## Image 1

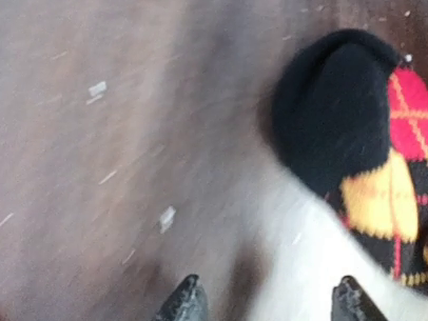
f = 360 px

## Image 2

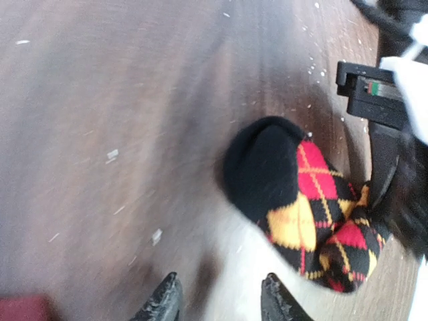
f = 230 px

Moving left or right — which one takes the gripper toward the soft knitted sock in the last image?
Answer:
right
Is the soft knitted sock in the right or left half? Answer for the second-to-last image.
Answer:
right
